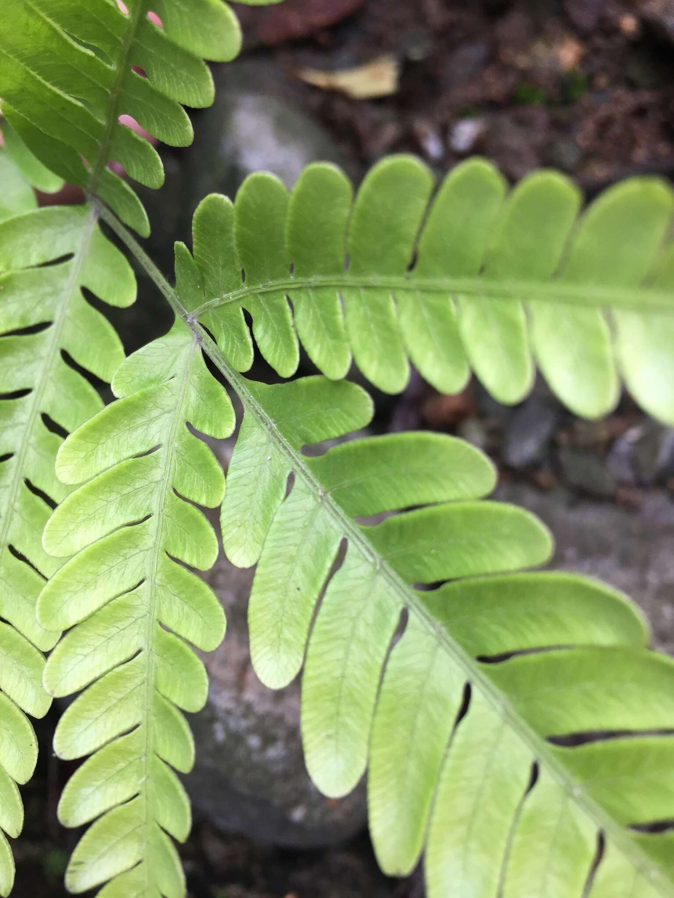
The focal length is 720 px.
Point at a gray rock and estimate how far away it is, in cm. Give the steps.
Pixel: (258, 747)
Endpoints: (209, 572), (293, 847)
Size in the image = sqrt((293 - 209)^2 + (847 - 572)^2) = 288 px
Physical size: about 7.2 cm
Distance = focal length * physical size / size in the image = 720 * 7.2 / 288 = 18.0 cm
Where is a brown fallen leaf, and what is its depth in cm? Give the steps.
Pixel: (358, 78)
Endpoints: (298, 77), (399, 76)
Size in the image = sqrt((399 - 298)^2 + (77 - 76)^2) = 101 px
Physical size: about 3.2 cm
Distance = focal length * physical size / size in the image = 720 * 3.2 / 101 = 22.8 cm
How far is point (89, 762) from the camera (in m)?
0.117
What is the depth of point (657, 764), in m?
0.099
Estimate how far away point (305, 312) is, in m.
0.114
